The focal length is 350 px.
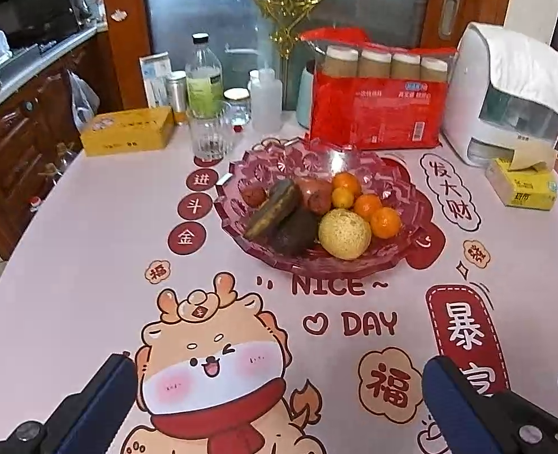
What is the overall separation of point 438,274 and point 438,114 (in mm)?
361

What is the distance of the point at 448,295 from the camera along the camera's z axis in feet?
1.400

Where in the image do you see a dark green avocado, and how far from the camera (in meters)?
(298, 231), 0.426 meters

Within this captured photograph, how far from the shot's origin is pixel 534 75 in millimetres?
476

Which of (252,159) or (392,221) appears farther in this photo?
(252,159)

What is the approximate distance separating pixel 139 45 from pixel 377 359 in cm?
75.8

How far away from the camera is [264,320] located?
397 millimetres

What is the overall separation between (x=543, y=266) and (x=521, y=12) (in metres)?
0.580

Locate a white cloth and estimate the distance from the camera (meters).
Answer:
[534, 67], 0.474 meters

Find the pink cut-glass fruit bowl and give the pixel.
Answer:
(272, 160)

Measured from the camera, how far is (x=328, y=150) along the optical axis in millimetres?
547

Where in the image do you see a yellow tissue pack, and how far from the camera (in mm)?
(524, 185), 541 mm

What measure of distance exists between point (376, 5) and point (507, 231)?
1.734 feet

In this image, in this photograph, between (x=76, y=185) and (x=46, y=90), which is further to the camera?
(x=46, y=90)

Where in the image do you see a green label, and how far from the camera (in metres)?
[203, 84], 0.635 metres

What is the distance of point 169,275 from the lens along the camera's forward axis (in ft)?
1.437

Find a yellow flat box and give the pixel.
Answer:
(128, 132)

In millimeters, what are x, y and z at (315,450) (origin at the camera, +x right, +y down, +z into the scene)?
(37, 218, 290)

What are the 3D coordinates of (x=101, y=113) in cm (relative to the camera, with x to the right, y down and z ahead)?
(-107.0, -71.3, 184.6)

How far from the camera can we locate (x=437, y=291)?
43.1 cm

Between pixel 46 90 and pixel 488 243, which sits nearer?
pixel 488 243

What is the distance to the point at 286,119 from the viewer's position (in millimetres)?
740

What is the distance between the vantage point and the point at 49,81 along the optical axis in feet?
4.517
